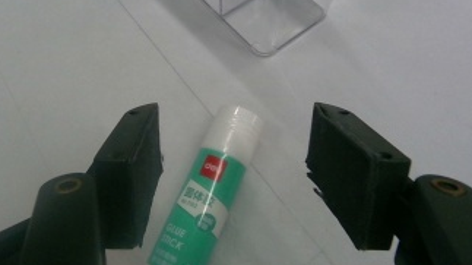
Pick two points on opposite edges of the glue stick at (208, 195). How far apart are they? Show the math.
True size ≈ 2.4 cm
Endpoints: (182, 185), (231, 205)
Size in the image = sqrt((231 - 182)^2 + (205 - 185)^2) = 53 px
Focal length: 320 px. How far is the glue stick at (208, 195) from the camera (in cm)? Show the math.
Distance from the camera = focal length * true size / size in the image = 320 * 2.4 / 53 = 14.5 cm
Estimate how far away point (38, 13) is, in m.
0.225
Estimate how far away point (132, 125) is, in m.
0.087
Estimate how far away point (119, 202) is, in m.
0.072
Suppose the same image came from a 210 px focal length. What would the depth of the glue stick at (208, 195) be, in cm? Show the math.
Distance from the camera = focal length * true size / size in the image = 210 * 2.4 / 53 = 9.5 cm
